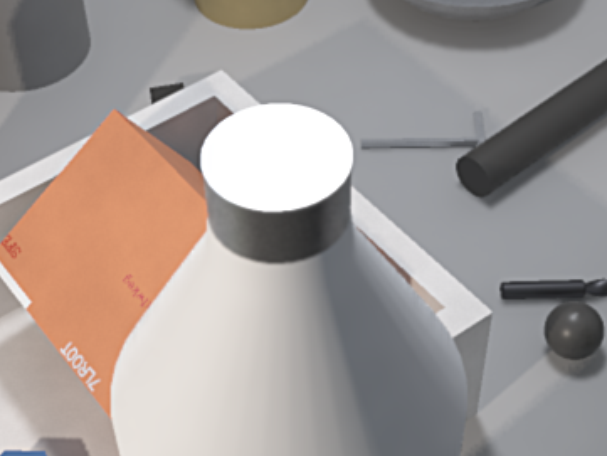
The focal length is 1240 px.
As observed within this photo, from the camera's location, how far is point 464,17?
743 mm

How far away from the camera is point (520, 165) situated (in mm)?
665

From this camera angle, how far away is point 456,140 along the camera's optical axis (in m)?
0.694

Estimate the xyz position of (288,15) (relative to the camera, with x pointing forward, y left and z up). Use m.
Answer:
(0.776, 0.010, 0.132)

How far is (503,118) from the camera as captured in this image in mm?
712

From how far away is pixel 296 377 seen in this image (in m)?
0.261

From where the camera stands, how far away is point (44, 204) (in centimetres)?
56.2

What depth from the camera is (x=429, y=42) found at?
760 mm

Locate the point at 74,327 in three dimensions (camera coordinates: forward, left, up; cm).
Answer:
(53.1, 9.9, -4.3)

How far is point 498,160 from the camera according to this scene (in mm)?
656

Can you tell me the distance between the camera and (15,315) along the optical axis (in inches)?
24.27
